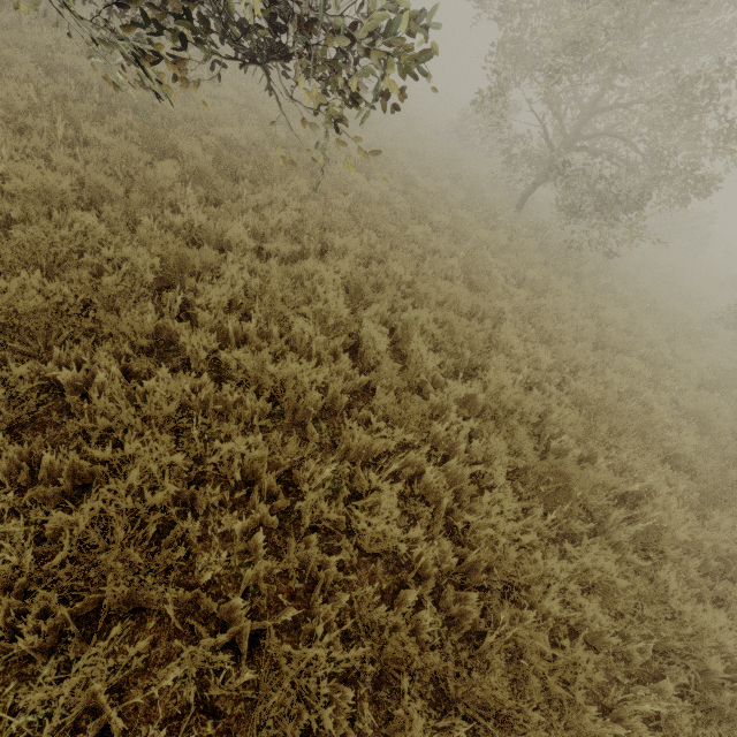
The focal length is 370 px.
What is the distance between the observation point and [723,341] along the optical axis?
36.8 ft

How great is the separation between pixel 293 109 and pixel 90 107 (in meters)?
6.83

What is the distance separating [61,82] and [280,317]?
679 centimetres

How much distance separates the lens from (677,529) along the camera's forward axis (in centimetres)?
413

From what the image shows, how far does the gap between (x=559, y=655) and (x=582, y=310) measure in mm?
8098

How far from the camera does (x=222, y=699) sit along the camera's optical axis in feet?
7.36

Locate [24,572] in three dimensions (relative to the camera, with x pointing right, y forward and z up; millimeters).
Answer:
(-2075, 2225, -1234)

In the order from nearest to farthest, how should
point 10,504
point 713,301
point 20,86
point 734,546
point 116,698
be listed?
1. point 116,698
2. point 10,504
3. point 734,546
4. point 20,86
5. point 713,301

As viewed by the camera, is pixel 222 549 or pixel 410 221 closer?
pixel 222 549

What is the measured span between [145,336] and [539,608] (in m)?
4.38

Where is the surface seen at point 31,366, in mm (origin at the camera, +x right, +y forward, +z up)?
(-2773, 3033, 14)

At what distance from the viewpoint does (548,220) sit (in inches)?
617

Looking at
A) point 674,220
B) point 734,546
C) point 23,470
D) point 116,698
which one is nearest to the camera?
point 116,698

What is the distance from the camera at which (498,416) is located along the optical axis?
497 cm

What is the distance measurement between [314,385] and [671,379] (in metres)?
8.45

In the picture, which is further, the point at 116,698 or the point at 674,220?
the point at 674,220

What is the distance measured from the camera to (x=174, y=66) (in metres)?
3.37

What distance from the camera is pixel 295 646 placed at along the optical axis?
255 cm

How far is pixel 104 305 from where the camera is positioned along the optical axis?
12.6 feet

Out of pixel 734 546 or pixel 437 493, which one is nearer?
pixel 437 493

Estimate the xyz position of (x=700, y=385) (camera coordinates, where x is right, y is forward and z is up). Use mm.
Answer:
(8001, 8875, -402)

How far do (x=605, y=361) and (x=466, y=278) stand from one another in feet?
10.4

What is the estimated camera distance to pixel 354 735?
2129mm
